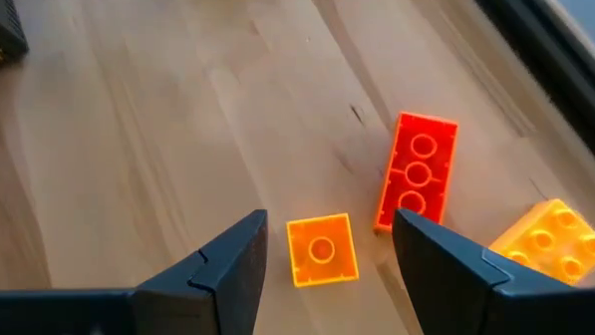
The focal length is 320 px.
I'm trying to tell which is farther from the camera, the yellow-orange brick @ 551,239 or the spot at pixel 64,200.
The spot at pixel 64,200
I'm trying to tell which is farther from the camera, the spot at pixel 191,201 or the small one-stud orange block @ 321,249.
The spot at pixel 191,201
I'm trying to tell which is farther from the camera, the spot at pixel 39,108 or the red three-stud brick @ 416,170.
The spot at pixel 39,108
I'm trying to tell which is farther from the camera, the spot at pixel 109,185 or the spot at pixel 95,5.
The spot at pixel 95,5
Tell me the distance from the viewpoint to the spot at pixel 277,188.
196 millimeters
